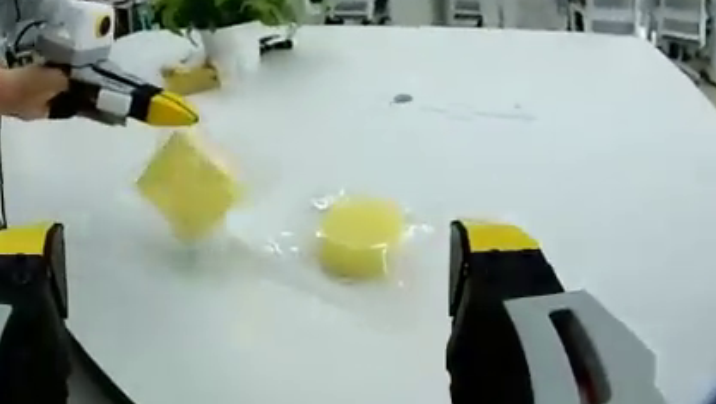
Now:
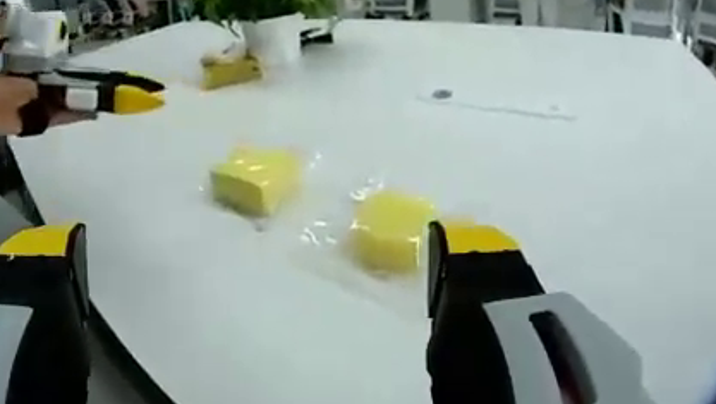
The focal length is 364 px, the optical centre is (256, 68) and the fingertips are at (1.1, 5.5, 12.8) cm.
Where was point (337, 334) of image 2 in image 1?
[307, 344]
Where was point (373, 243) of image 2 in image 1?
[340, 251]
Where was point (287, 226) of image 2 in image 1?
[248, 236]
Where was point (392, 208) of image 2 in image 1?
[361, 215]
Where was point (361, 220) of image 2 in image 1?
[326, 229]
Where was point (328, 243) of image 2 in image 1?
[292, 252]
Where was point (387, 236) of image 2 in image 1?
[355, 243]
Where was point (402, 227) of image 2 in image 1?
[372, 234]
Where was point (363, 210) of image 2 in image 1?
[328, 218]
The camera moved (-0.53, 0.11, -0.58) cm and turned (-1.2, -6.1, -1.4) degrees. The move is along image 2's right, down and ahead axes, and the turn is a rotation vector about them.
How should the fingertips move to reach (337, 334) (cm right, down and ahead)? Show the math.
Match in image 1: (307, 344)
Lens distortion: too large to triangulate
Estimated depth ≈ 21.8 cm
Right of the camera ≈ 6.2 cm
Down from the camera ≈ 20.4 cm
Offset = (right, down, depth) − fingertips = (6.2, 20.4, 21.8) − (1.1, 5.5, 12.8) = (5.1, 14.9, 9.0) cm
Is that point where the fingertips would close? no
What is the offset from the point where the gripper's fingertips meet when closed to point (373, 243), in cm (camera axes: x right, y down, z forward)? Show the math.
Match in image 1: (340, 251)
Lens distortion: too large to triangulate
Estimated depth ≈ 27.3 cm
Right of the camera ≈ 10.0 cm
Down from the camera ≈ 15.0 cm
Offset = (right, down, depth) − fingertips = (10.0, 15.0, 27.3) − (1.1, 5.5, 12.8) = (8.9, 9.5, 14.5) cm
Is that point where the fingertips would close? no
